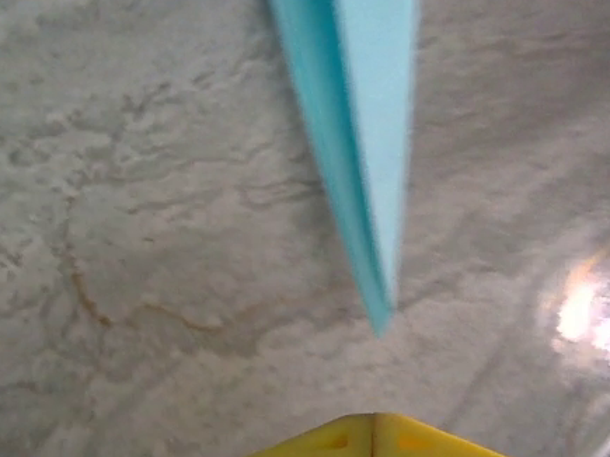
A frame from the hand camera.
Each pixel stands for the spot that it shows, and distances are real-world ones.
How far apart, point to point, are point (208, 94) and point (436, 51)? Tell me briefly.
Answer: distance from point (208, 94) to point (436, 51) is roughly 47 mm
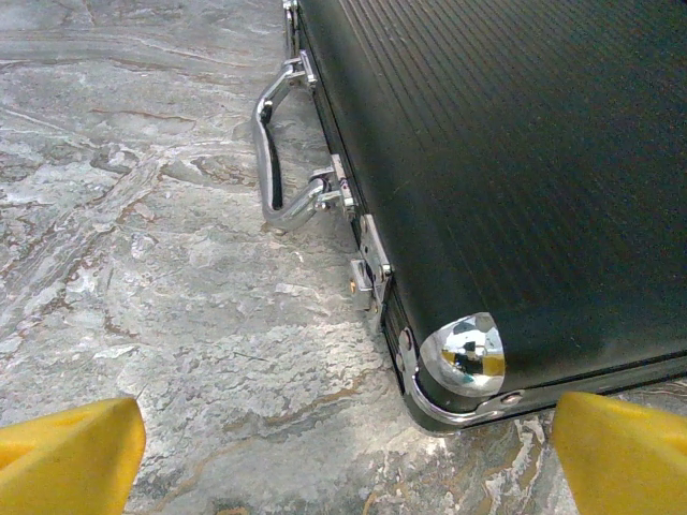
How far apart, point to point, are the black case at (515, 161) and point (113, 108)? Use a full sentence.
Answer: distance from the black case at (515, 161) to point (113, 108) is roughly 241 mm
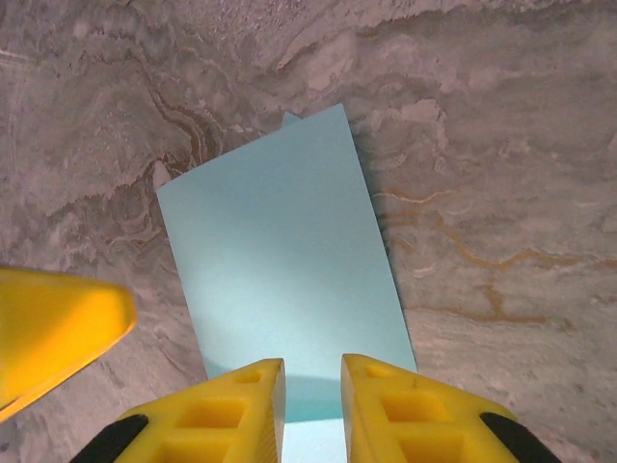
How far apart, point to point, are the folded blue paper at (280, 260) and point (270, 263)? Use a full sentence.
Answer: distance from the folded blue paper at (280, 260) to point (270, 263) is roughly 5 mm
